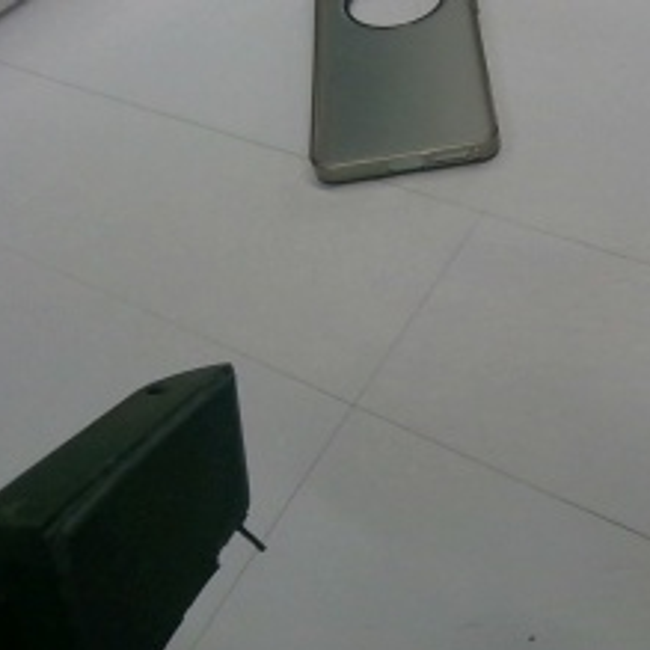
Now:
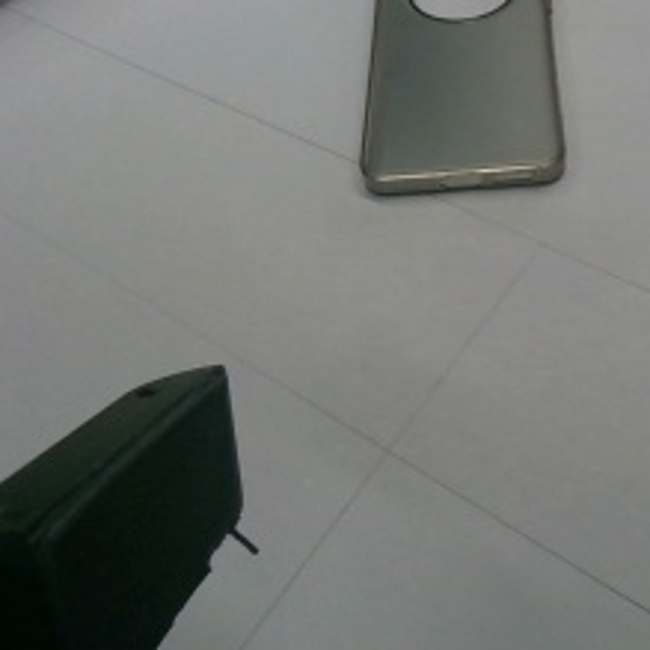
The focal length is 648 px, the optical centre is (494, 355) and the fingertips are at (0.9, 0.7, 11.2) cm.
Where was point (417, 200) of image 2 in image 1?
[364, 185]
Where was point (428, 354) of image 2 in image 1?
[385, 317]
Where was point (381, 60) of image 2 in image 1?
[324, 67]
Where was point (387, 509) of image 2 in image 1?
[356, 455]
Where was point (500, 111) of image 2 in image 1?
[436, 100]
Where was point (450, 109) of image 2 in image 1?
[390, 103]
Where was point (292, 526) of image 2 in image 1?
[268, 480]
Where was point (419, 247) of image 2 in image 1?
[371, 226]
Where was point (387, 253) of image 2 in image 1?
[341, 234]
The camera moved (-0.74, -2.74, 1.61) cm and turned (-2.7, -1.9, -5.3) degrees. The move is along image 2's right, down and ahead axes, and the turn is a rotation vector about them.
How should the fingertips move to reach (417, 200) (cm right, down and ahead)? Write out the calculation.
Same point in image 1: (364, 185)
Lens distortion: small
With the camera's turn undone = (364, 185) rotated by (2.7, 1.9, 5.3) degrees = (402, 143)
Disparity in y = 143 − 200 = -57 px
Pixels from centre = 143 − 355 = -212 px
Depth = (focal length × move down − pixels from centre × move ahead) / disparity = (648 × (-2.74) − (-212) × 1.61) / (-57) = (-1775.52 − (-341.32)) / (-57) = -1434.2 / (-57) = 25.2 cm
Right of the camera = (x − centre x) × depth / focal length = (417 − 494) × 25.2 / 648 = -3.0 cm
Down from the camera = (y − centre y) × depth / focal length = (200 − 355) × 25.2 / 648 = -6.0 cm
From the fingertips = (right, down, depth) − fingertips = (-3.0, -6.0, 25.2) − (0.9, 0.7, 11.2) = (-3.9, -6.7, 14.0) cm
Between the fingers? no
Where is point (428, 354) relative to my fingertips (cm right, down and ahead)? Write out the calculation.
Same point in image 1: (385, 317)
Lens distortion: small
With the camera's turn undone = (385, 317) rotated by (2.7, 1.9, 5.3) degrees = (412, 278)
Disparity in y = 278 − 354 = -76 px
Pixels from centre = 278 − 355 = -77 px
Depth = (focal length × move down − pixels from centre × move ahead) / disparity = (648 × (-2.74) − (-77) × 1.61) / (-76) = (-1775.52 − (-123.97)) / (-76) = -1651.55 / (-76) = 21.7 cm
Right of the camera = (x − centre x) × depth / focal length = (428 − 494) × 21.7 / 648 = -2.2 cm
Down from the camera = (y − centre y) × depth / focal length = (354 − 355) × 21.7 / 648 = 0.0 cm
From the fingertips = (right, down, depth) − fingertips = (-2.2, 0.0, 21.7) − (0.9, 0.7, 11.2) = (-3.1, -0.7, 10.5) cm
Between the fingers? no
